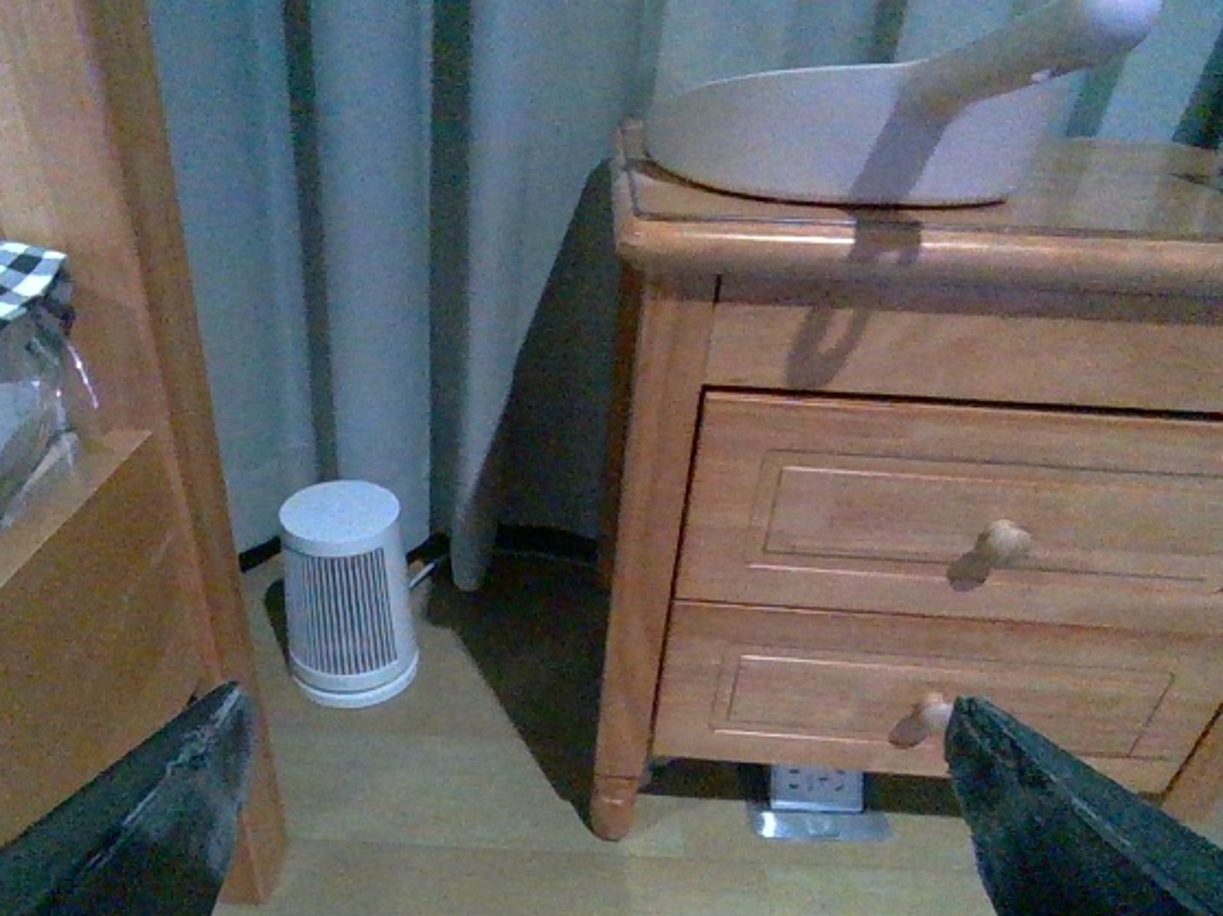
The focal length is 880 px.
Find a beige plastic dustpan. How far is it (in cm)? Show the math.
Location: (943, 130)
Edges: (900, 63), (934, 204)
Size in pixels = √((934 − 900)² + (204 − 63)²) = 145 px
Real size ≈ 7.2 cm
Depth = focal length × real size / size in pixels = 880 × 7.2 / 145 = 43.7 cm
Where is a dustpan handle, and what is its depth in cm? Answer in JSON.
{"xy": [963, 82], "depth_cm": 38.5}
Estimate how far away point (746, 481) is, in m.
0.52
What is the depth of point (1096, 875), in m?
0.08
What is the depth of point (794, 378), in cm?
48.1
